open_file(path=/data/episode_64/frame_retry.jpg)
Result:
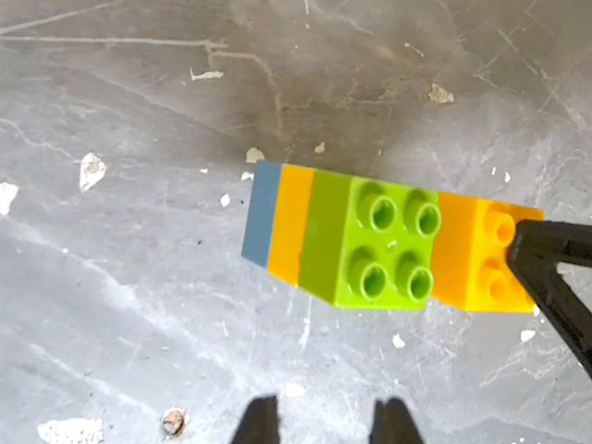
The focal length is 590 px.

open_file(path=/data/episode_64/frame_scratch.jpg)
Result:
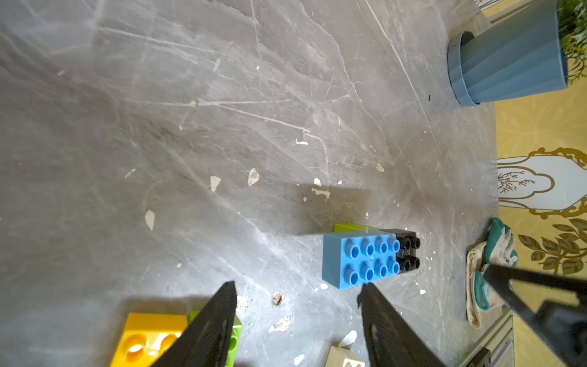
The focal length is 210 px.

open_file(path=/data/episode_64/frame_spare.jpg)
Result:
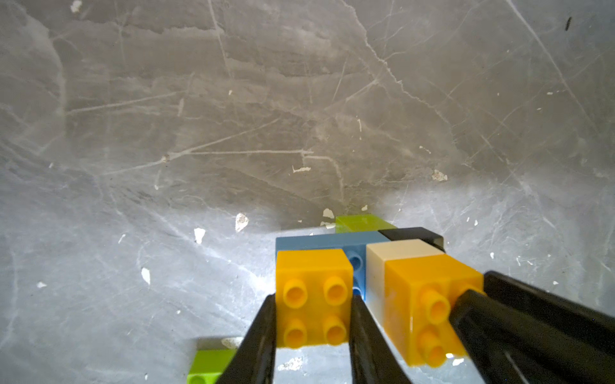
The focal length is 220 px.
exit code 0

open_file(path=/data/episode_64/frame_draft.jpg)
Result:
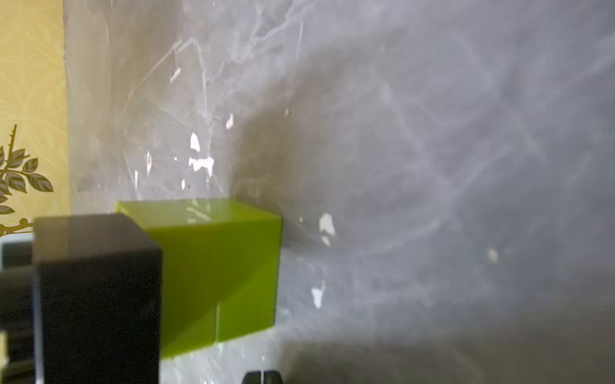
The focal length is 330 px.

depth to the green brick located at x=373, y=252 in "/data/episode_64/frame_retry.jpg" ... 7.1 inches
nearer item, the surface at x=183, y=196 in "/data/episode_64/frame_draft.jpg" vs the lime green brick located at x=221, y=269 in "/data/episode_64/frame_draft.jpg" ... The lime green brick located at x=221, y=269 in "/data/episode_64/frame_draft.jpg"
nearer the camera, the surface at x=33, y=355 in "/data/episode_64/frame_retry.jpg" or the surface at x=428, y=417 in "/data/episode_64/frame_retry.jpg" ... The surface at x=33, y=355 in "/data/episode_64/frame_retry.jpg"
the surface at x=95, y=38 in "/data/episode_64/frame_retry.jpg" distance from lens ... 8.7 inches
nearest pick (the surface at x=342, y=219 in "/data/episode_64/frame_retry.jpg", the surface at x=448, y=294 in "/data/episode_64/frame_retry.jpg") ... The surface at x=342, y=219 in "/data/episode_64/frame_retry.jpg"
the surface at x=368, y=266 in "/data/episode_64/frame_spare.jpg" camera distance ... 4.1 inches
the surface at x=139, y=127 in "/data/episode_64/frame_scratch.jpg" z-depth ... 4.9 inches
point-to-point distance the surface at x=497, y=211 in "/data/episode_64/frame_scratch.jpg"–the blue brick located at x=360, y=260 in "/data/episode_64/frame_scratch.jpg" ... 23.1 inches
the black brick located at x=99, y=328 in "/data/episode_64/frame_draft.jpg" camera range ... 2.0 inches
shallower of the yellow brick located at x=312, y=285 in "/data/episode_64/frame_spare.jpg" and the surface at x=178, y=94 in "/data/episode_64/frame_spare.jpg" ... The yellow brick located at x=312, y=285 in "/data/episode_64/frame_spare.jpg"
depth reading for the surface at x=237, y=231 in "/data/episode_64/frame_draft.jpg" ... 3.4 inches
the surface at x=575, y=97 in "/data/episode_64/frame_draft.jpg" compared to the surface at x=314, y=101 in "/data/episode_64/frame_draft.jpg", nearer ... The surface at x=575, y=97 in "/data/episode_64/frame_draft.jpg"
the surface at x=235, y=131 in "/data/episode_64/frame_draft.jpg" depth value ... 4.5 inches
